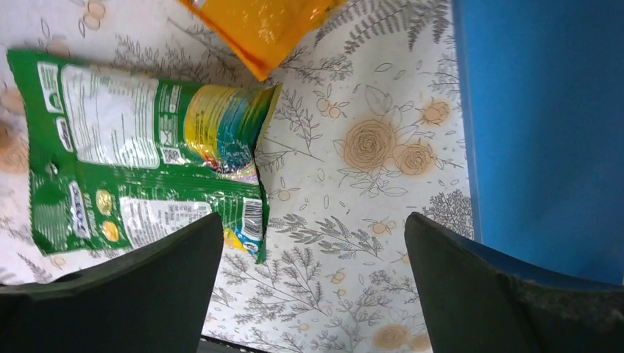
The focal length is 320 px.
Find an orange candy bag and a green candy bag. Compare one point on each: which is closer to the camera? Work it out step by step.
Orange candy bag: at (260, 26), depth ≈ 15.1 cm
Green candy bag: at (143, 141), depth ≈ 19.2 cm
Depths: 15.1 < 19.2
Closer to the camera: orange candy bag
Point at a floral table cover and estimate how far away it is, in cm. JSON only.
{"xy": [360, 157], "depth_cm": 24.9}
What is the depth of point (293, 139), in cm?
23.6
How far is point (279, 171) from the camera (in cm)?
24.5
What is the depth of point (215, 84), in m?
0.213
